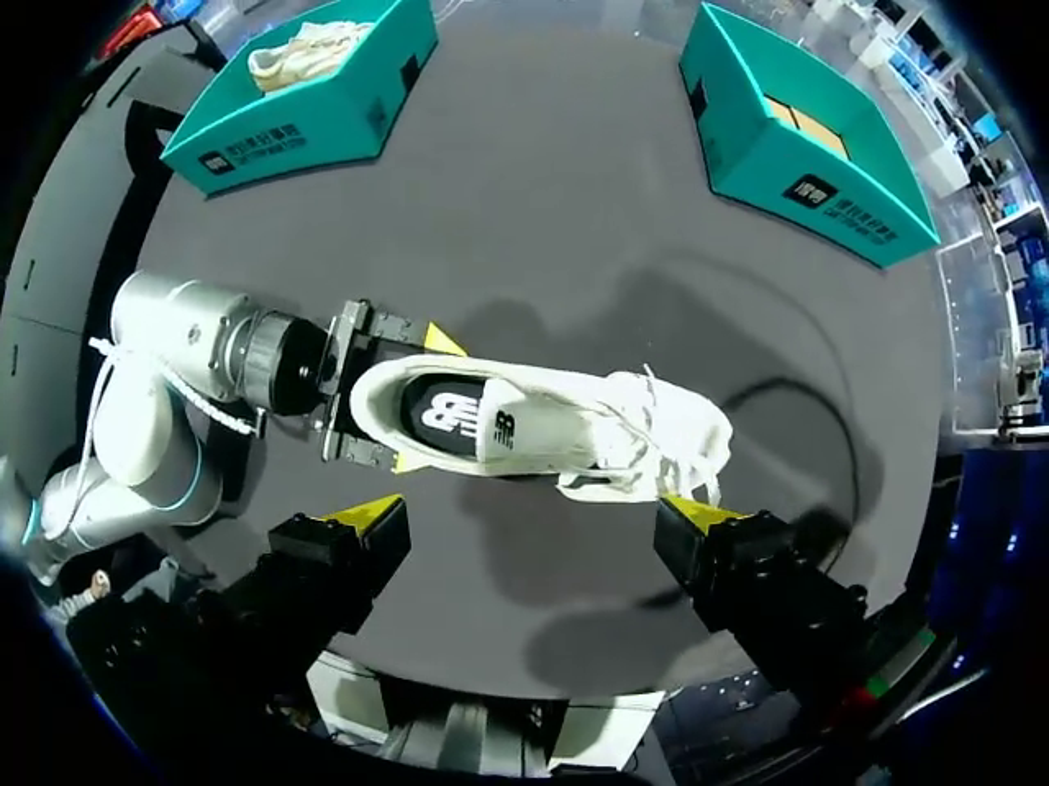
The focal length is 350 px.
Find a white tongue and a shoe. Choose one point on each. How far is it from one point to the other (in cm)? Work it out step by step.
White tongue: at (530, 426), depth ≈ 21.5 cm
Shoe: at (494, 400), depth ≈ 21.0 cm
Gap across the image ≈ 2.7 cm
Depth gap = 21.5 - 21.0 = 0.5 cm
Total distance = sqrt(gap across the image^2 + depth gap^2) = sqrt(2.7^2 + 0.5^2) = 2.7 cm
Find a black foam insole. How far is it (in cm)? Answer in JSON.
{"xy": [438, 402], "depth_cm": 26.3}
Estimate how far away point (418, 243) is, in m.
0.319
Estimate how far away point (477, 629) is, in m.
0.287
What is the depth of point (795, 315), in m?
0.312
